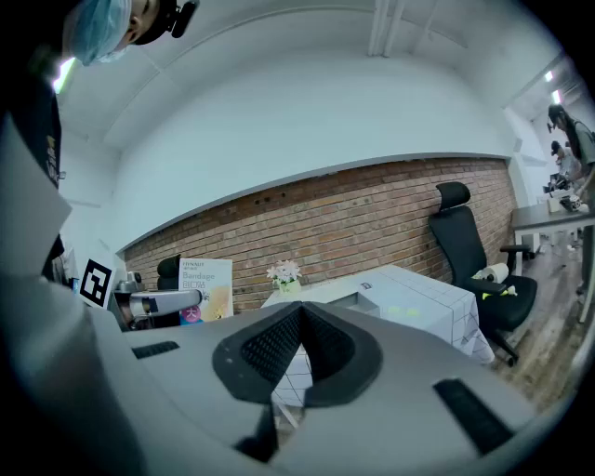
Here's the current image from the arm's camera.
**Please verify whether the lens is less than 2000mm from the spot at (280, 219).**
Yep.

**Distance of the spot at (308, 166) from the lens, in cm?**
About 78.9cm.

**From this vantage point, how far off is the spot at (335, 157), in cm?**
About 77.2cm.

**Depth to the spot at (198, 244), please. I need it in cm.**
About 102.3cm.

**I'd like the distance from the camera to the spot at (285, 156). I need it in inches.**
About 31.8in.

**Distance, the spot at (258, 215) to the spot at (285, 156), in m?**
About 0.431m.

